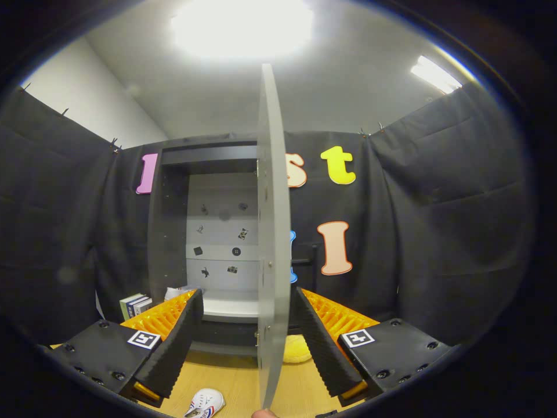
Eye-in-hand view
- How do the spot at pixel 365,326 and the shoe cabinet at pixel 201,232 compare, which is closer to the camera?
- The closer one is the spot at pixel 365,326.
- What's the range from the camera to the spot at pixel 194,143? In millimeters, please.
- Its depth is about 577 millimeters.
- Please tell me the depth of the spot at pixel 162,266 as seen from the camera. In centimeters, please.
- It's roughly 51.3 centimeters from the lens.
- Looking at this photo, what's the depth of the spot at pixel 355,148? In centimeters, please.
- Somewhere near 99.8 centimeters.
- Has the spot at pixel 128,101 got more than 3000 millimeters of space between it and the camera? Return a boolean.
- false
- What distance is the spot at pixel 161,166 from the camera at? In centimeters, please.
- Depth: 55.3 centimeters.
